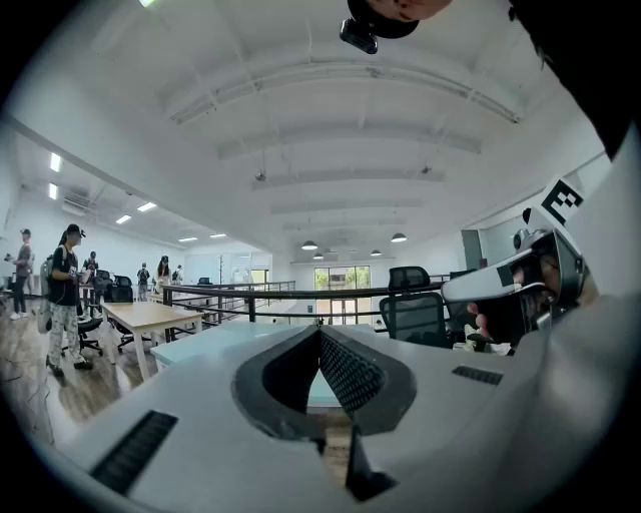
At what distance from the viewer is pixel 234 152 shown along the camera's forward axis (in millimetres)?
2473

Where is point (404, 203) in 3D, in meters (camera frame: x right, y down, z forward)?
(3.105, -1.766, 4.780)

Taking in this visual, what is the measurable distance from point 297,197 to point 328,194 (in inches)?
38.78

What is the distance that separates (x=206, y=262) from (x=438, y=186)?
841.7cm

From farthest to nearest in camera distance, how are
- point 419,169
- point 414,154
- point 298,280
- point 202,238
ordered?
point 298,280 → point 202,238 → point 419,169 → point 414,154

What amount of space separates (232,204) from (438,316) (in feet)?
13.60

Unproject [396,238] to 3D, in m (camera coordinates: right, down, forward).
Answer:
(2.692, -0.490, 4.755)

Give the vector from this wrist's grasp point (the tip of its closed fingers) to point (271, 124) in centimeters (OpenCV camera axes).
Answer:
(-79.4, -230.2, 198.0)

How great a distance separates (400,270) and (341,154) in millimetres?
3107

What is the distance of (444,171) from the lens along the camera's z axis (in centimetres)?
318.5

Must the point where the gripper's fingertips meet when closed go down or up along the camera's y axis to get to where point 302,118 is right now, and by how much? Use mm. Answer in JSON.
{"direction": "up", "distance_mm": 2375}

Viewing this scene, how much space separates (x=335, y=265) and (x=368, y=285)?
5.840 feet

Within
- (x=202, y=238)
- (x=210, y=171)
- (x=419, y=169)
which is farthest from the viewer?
(x=202, y=238)

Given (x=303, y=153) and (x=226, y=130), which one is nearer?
(x=226, y=130)

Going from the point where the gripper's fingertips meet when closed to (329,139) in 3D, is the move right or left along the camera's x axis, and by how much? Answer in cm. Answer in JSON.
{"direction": "right", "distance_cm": 21.2}

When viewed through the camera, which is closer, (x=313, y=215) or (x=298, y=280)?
(x=313, y=215)

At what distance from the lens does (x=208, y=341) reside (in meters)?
0.74

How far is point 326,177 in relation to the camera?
3747mm

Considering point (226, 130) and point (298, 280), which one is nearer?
point (226, 130)

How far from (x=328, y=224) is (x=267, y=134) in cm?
431.3

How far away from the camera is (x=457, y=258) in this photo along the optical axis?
144.38 inches

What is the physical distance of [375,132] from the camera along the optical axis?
224.7cm

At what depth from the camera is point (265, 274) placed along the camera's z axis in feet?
18.01

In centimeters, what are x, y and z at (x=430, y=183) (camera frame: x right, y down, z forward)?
(345.6, -212.7, 371.3)

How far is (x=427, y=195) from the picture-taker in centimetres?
433.3

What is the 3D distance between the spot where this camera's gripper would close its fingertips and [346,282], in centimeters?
678.0

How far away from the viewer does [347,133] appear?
7.500 feet
